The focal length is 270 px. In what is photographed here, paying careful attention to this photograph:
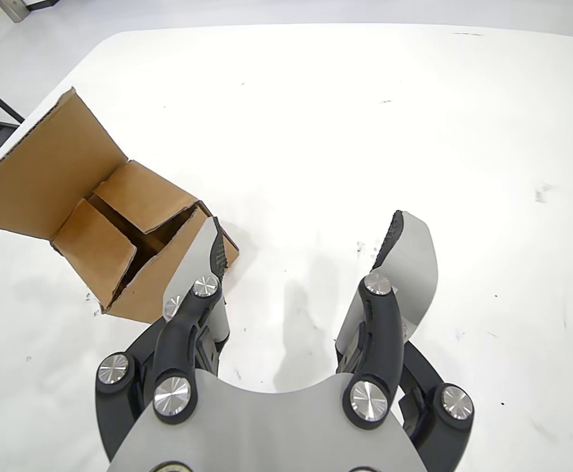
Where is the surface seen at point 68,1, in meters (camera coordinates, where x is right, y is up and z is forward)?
(-2.463, 2.642, 2.610)

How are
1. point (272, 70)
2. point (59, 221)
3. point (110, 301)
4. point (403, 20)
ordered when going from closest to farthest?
point (110, 301)
point (59, 221)
point (272, 70)
point (403, 20)

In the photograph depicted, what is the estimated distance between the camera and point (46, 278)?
263 millimetres

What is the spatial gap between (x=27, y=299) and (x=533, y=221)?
45.8 cm

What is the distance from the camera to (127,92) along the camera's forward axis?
379 mm

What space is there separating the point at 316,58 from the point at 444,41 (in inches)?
6.03

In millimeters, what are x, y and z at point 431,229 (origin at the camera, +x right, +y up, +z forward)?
(109, 2, 211)

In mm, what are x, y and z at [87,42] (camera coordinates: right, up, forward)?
(-1616, 1550, 1937)

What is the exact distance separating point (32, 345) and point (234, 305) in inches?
7.68

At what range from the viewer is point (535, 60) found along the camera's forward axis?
261 millimetres

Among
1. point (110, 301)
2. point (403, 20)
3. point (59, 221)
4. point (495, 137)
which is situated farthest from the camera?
point (403, 20)

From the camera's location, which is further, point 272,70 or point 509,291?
point 272,70

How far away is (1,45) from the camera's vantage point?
7.953 feet

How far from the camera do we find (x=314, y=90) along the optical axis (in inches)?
11.95

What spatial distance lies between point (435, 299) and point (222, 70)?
372 millimetres

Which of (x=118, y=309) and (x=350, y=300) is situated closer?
(x=118, y=309)

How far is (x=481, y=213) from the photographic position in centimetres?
20.9

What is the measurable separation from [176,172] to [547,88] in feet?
1.282

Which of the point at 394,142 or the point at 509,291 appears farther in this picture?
the point at 394,142

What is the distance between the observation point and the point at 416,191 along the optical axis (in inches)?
8.95

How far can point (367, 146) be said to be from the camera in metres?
0.256

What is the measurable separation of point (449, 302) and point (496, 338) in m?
0.034

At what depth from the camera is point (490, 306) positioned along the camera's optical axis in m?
0.183
